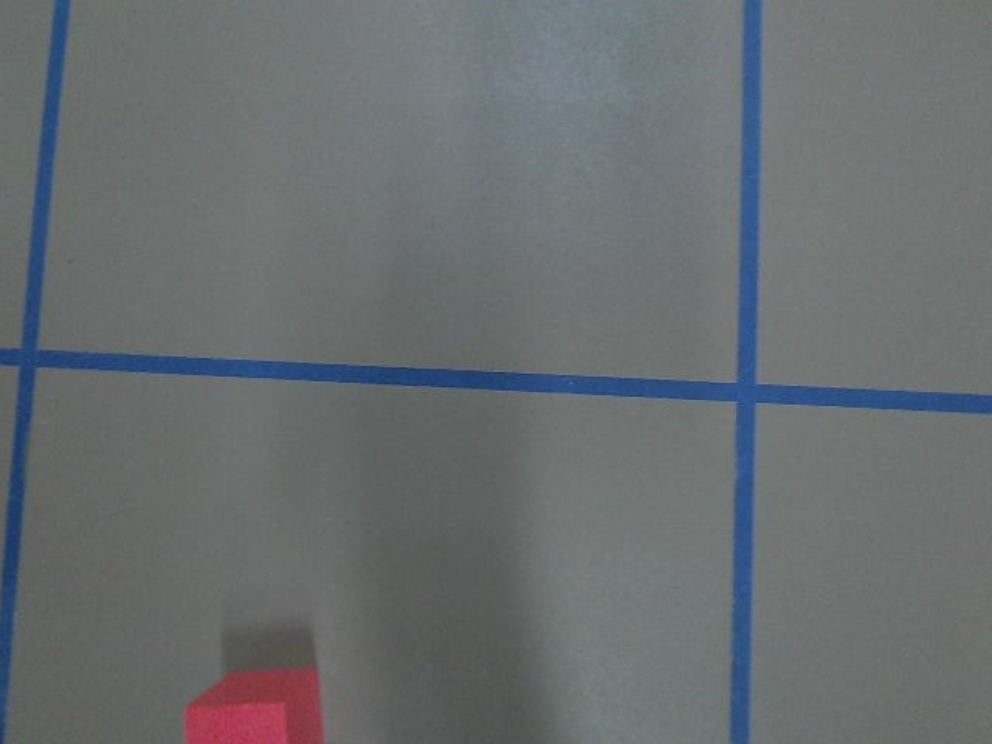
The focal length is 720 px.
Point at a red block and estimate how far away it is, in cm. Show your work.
Pixel: (267, 706)
Opposite edges: (188, 706), (320, 706)
Size in the image = 320 - 188 = 132 px
Actual size: about 6.7 cm
Depth = focal length * actual size / size in the image = 720 * 6.7 / 132 = 36.5 cm
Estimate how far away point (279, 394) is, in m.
0.40
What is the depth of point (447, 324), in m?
0.39
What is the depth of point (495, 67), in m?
0.38
